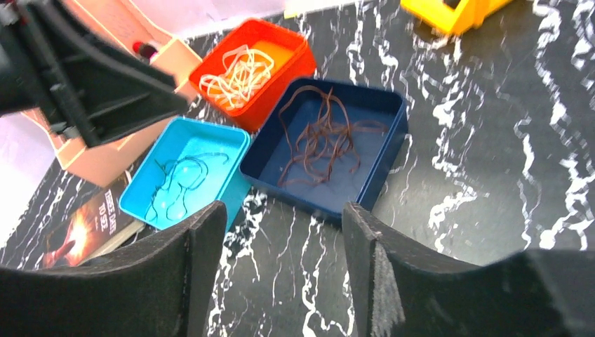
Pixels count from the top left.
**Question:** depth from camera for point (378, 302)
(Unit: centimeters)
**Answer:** Approximately 8.8 centimeters

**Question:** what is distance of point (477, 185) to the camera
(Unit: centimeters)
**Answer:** Approximately 36.0 centimeters

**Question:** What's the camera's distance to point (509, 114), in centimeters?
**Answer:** Approximately 38.5 centimeters

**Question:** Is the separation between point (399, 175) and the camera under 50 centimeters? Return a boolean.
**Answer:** True

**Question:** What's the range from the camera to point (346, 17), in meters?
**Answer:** Approximately 0.589 meters

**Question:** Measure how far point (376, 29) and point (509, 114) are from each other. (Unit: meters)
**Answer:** Approximately 0.276 meters

